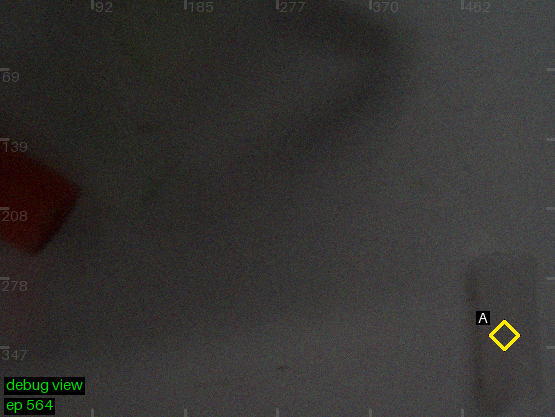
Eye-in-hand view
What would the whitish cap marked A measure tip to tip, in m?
~0.045 m.

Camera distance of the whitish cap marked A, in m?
~0.121 m.

